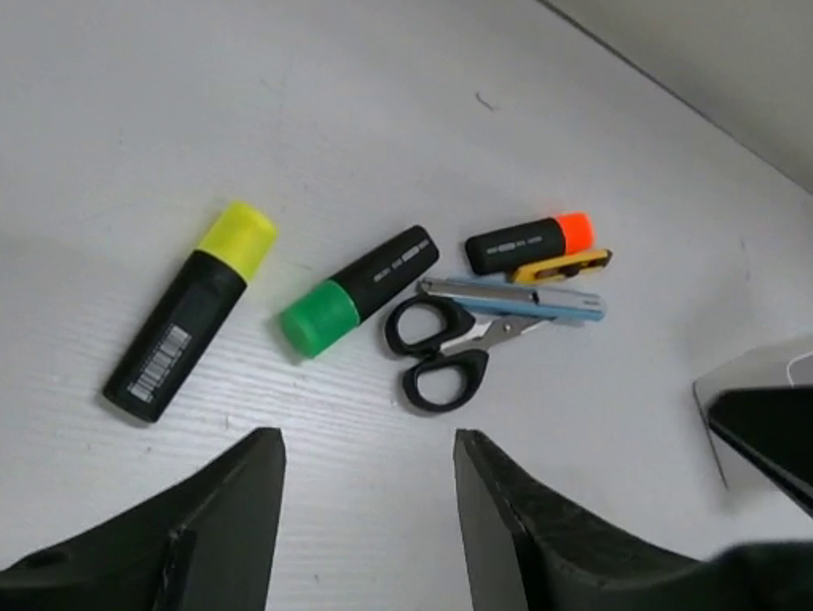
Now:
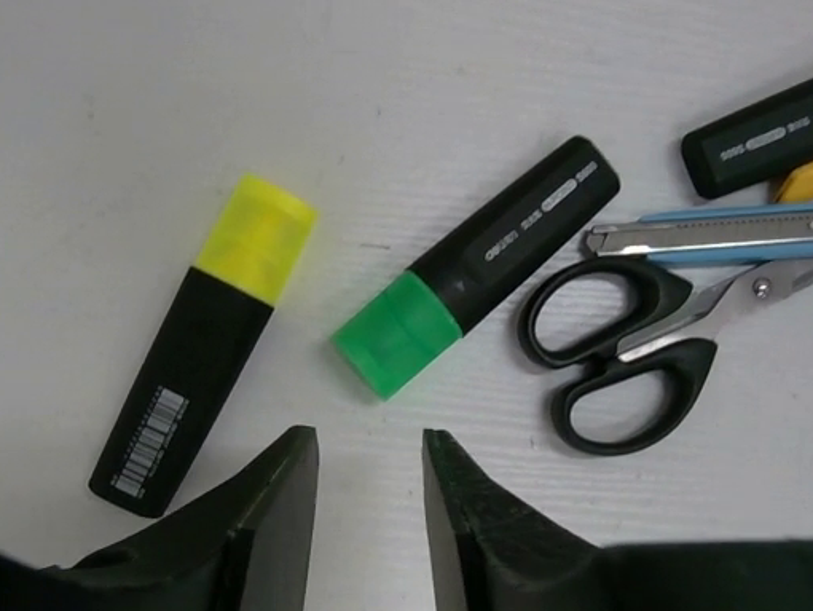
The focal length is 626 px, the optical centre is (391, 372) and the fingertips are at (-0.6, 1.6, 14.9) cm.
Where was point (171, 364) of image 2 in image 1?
[180, 310]
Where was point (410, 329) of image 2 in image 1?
[333, 314]
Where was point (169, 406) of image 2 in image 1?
[177, 338]
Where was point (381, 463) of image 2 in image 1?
[304, 402]
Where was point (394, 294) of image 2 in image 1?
[323, 291]
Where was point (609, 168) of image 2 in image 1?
[434, 245]
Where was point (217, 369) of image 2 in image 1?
[209, 318]
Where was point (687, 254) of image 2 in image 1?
[472, 301]
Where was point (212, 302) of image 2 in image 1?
[210, 273]
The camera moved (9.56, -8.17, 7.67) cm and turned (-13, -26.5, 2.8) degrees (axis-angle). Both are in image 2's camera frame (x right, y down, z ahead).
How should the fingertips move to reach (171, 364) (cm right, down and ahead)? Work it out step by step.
In image 1: (180, 310)
Lens distortion: small
With the camera's turn undone = (180, 310) rotated by (13, 26.5, -2.8) degrees = (470, 168)
Parallax in x = 470 - 171 = 299 px
Pixels from centre = 470 - 391 = 79 px
Depth = (focal length * move right - pixels from centre * move ahead) / parallax = (626 * 9.56 - 79 * 7.67) / 299 = (5984.56 - 605.93) / 299 = 5378.63 / 299 = 18.0 cm
Right of the camera = (x - centre x) * depth / focal length = (171 - 391) * 18.0 / 626 = -6.3 cm
Down from the camera = (y - centre y) * depth / focal length = (364 - 372) * 18.0 / 626 = -0.2 cm
Offset = (right, down, depth) - fingertips = (-6.3, -0.2, 18.0) - (-0.6, 1.6, 14.9) = (-5.7, -1.8, 3.1) cm
Between the fingers? no
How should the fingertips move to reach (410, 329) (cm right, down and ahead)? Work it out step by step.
In image 1: (333, 314)
Lens distortion: small
With the camera's turn undone = (333, 314) rotated by (13, 26.5, -2.8) degrees = (633, 149)
Parallax in x = 633 - 410 = 223 px
Pixels from centre = 633 - 391 = 242 px
Depth = (focal length * move right - pixels from centre * move ahead) / parallax = (626 * 9.56 - 242 * 7.67) / 223 = (5984.56 - 1856.14) / 223 = 4128.42 / 223 = 18.5 cm
Right of the camera = (x - centre x) * depth / focal length = (410 - 391) * 18.5 / 626 = 0.6 cm
Down from the camera = (y - centre y) * depth / focal length = (329 - 372) * 18.5 / 626 = -1.3 cm
Offset = (right, down, depth) - fingertips = (0.6, -1.3, 18.5) - (-0.6, 1.6, 14.9) = (1.2, -2.9, 3.6) cm
Between the fingers? no
